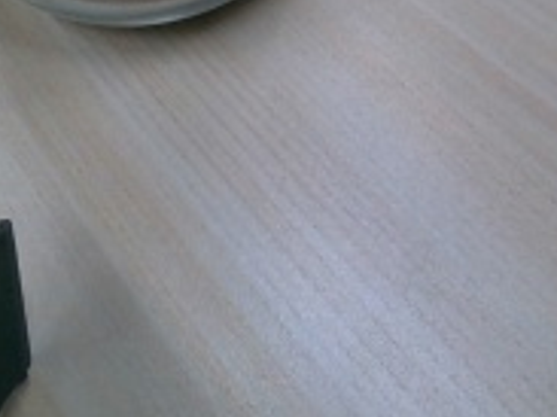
> How far does the camera sit from the spot at (229, 415)?
12.9 centimetres.
> Is the spot at (409, 251) more than 6 centimetres from where the picture was taken? (yes/no)
Yes.
> Tell me the distance from the viewpoint to the spot at (479, 196).
15.0 centimetres.
